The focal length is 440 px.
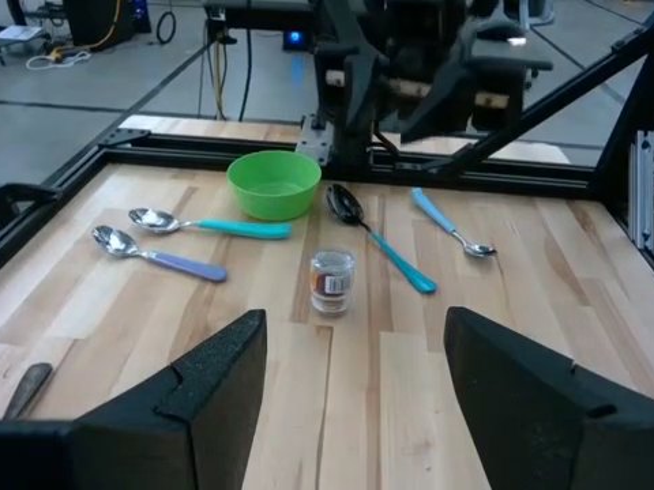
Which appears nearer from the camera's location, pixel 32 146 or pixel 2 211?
pixel 2 211

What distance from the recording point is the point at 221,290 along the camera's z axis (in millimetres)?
450

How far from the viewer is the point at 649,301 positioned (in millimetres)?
467

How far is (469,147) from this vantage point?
0.606 meters

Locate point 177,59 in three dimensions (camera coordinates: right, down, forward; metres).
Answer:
(-1.392, -1.731, 4.075)

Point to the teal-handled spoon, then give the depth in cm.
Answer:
(384,248), 51.3 cm

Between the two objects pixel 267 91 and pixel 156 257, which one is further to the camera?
pixel 267 91

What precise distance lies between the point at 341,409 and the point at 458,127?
25.2 cm

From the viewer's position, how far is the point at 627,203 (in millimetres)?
584

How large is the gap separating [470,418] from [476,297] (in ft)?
1.278

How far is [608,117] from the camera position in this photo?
307.1 centimetres

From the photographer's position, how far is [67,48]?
4.141 meters

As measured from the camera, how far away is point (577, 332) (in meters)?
0.428

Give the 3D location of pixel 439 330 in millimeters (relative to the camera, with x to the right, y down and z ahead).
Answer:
(107, 81, 423)

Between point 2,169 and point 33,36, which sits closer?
point 2,169

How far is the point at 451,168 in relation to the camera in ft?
2.034

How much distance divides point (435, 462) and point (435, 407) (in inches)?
1.80

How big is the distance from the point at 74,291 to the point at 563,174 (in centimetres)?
65.2
